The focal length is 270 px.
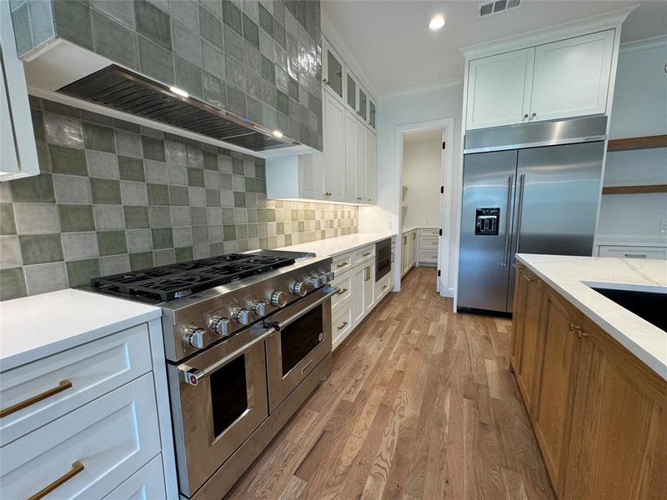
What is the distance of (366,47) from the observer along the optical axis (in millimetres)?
2723

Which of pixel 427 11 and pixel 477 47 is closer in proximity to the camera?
pixel 427 11

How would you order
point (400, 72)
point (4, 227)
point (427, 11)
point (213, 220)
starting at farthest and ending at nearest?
point (400, 72) > point (427, 11) > point (213, 220) > point (4, 227)

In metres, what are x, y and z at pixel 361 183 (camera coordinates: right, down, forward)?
(0.35, -0.82, 3.36)

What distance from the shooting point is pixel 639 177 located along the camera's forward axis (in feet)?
9.53

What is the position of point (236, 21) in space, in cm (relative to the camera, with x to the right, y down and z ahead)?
(-45, -106, 125)

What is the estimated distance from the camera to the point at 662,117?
2.82 meters

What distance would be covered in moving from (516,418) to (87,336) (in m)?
2.07

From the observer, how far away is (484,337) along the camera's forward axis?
8.54 feet

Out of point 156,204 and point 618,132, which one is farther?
point 618,132

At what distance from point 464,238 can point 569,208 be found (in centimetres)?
95

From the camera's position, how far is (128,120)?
1.26 metres

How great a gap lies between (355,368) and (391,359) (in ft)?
1.09

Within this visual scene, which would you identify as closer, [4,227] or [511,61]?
[4,227]

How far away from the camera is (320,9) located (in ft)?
6.90

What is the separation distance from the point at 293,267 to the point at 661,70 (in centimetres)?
424

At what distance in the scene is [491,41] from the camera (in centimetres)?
269

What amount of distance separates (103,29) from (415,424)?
7.10 ft

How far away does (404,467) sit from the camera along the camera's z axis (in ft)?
4.26

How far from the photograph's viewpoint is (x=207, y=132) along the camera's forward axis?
58.8 inches

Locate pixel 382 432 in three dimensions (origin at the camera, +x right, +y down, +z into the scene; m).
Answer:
(0.27, 1.01, 1.51)

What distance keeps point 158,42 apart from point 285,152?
3.43ft

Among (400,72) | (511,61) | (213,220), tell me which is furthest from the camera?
(400,72)
